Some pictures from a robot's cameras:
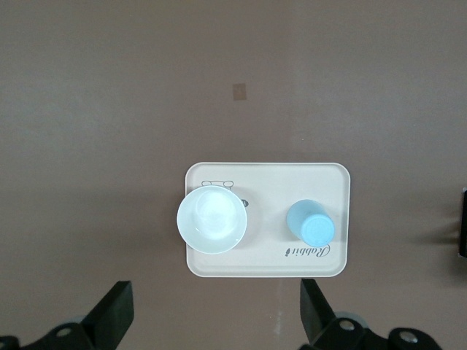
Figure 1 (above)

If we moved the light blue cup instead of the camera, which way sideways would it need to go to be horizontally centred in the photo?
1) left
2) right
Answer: 1
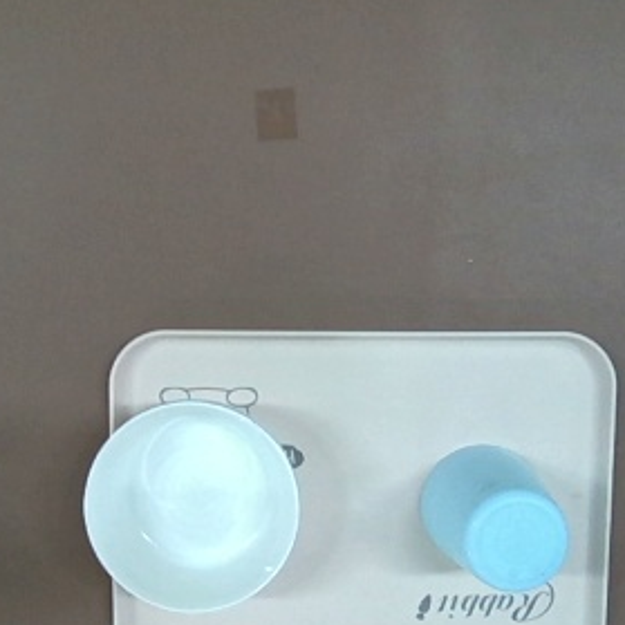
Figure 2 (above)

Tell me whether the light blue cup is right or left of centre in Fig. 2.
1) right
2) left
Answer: 1
